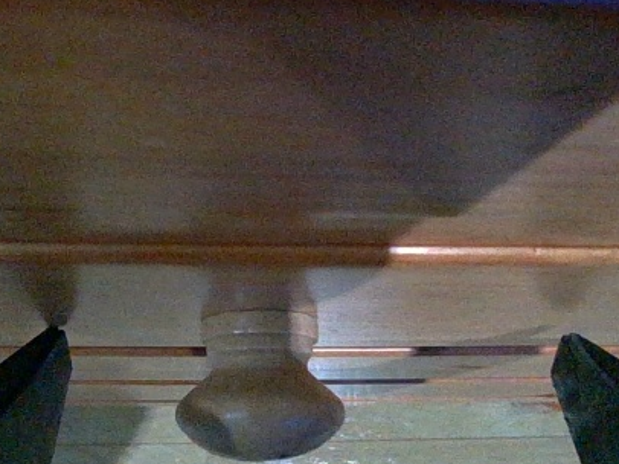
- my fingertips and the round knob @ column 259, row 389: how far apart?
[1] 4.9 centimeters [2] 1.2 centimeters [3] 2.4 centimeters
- 2
